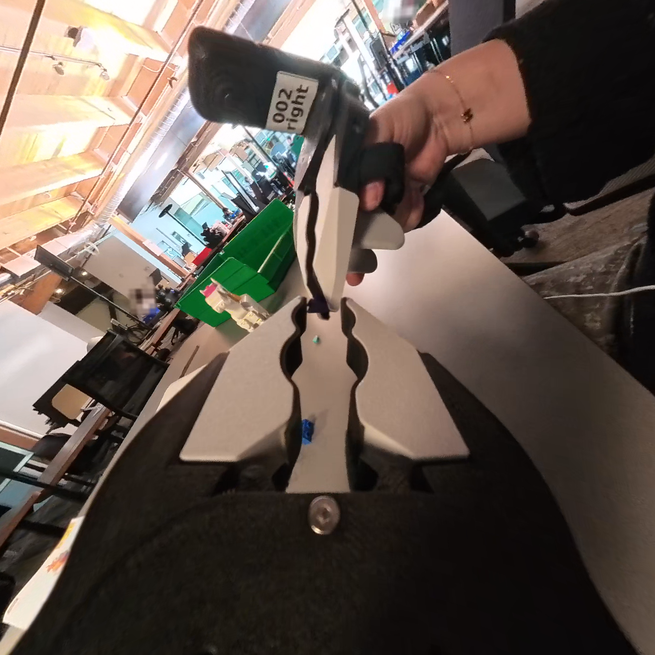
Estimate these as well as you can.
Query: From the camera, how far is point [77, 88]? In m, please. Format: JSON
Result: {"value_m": 3.981}
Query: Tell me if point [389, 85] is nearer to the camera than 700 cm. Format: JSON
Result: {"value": true}
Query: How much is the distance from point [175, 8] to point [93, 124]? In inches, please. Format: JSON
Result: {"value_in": 87.3}
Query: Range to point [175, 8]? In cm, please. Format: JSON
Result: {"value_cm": 425.5}
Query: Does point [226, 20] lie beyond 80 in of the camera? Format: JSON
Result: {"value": true}
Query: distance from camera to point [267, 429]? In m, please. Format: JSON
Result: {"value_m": 0.069}
